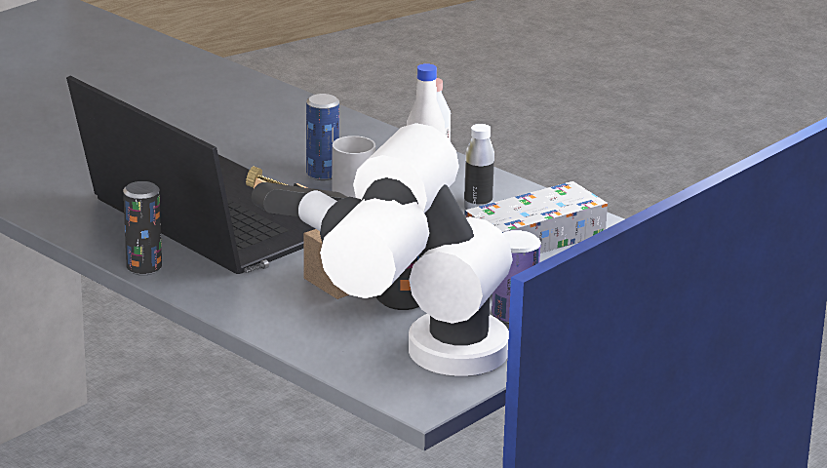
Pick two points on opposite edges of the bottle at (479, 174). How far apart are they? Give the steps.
Real span ≈ 13.3 cm
Opposite edges: (478, 206), (481, 124)
Span in pixels = √((481 − 478)² + (206 − 124)²) = 82 px
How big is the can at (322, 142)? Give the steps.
Real span ≈ 14.0 cm
Opposite edges: (322, 94), (322, 179)
Span in pixels = 179 − 94 = 85 px
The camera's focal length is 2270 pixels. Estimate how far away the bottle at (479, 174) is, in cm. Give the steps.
Depth = focal length × real span / span in pixels = 2270 × 13.3 / 82 = 368.2 cm
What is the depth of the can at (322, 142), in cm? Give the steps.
Depth = focal length × real span / span in pixels = 2270 × 14.0 / 85 = 373.9 cm
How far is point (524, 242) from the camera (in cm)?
322.1
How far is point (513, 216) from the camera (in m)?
3.441
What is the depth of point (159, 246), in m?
3.360
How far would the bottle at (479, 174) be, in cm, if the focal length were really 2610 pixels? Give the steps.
Depth = focal length × real span / span in pixels = 2610 × 13.3 / 82 = 423.3 cm
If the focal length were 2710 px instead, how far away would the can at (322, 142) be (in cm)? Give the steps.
Depth = focal length × real span / span in pixels = 2710 × 14.0 / 85 = 446.4 cm
